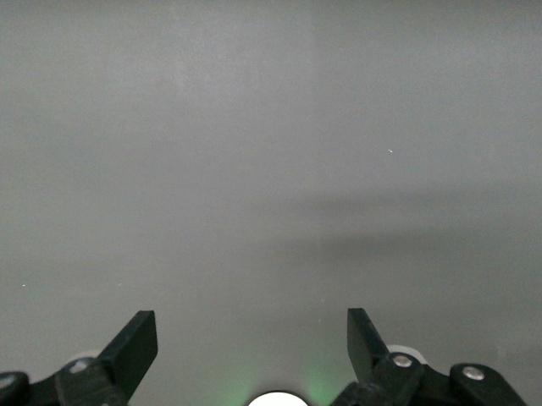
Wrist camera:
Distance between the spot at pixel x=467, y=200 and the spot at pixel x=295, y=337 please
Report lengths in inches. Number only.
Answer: 15.8
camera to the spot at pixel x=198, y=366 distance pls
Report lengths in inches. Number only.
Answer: 25.9
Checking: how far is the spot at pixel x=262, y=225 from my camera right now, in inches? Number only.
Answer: 22.9
